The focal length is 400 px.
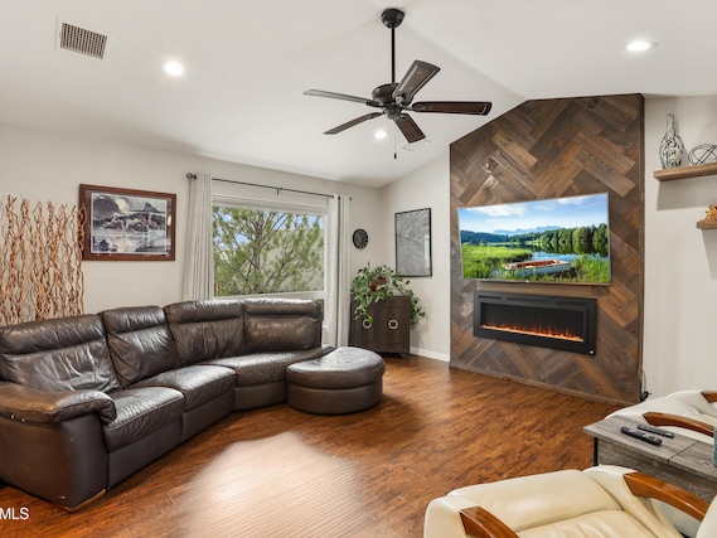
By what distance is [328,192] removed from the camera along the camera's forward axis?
5.79m

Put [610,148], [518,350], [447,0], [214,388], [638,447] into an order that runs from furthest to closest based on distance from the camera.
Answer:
1. [518,350]
2. [610,148]
3. [214,388]
4. [447,0]
5. [638,447]

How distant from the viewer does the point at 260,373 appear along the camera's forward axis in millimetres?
3720

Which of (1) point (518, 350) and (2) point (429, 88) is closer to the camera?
(2) point (429, 88)

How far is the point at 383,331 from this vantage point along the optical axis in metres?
5.71

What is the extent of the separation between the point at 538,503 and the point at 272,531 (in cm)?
133

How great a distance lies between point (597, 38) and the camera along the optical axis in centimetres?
279

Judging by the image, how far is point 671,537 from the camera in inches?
57.4

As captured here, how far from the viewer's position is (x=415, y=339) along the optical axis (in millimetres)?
6024

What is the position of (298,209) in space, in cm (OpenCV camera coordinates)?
(-86, -83, 559)

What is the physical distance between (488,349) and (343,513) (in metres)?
3.31

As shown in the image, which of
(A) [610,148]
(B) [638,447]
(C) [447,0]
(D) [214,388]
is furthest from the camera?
(A) [610,148]

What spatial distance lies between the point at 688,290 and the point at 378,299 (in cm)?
329

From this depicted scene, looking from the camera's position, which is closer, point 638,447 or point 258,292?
point 638,447

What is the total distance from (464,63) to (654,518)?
3.35 meters

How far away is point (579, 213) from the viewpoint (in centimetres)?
423

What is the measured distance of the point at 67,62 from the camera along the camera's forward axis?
2.70 meters

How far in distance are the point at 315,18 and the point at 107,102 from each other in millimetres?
1892

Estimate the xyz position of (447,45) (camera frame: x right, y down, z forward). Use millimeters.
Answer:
(704, -1768, 3190)

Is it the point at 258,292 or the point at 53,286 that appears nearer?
the point at 53,286

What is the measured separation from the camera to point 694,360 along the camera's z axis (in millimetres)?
3703

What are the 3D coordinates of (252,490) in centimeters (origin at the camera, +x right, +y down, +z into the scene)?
(-65, 136, 242)

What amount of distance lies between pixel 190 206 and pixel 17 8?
91.5 inches
